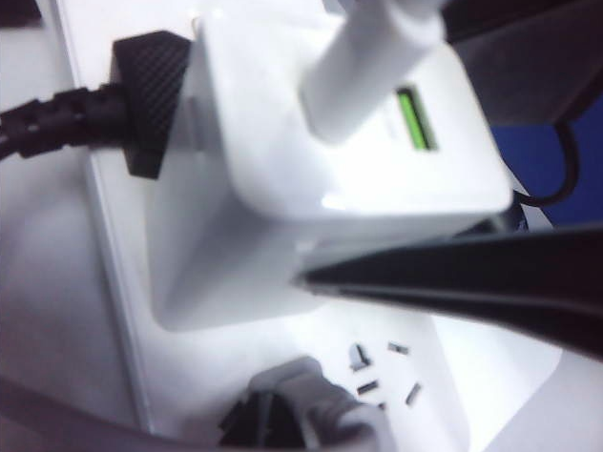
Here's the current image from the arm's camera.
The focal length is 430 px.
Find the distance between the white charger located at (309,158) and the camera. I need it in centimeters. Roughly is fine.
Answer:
Roughly 6cm
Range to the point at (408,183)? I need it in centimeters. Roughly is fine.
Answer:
Roughly 6cm
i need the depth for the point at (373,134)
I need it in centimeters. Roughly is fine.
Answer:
Roughly 6cm
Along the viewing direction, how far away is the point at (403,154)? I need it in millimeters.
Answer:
Roughly 63mm
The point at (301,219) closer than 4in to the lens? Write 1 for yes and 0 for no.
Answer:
1
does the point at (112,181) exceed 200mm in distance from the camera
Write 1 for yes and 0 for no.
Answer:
0
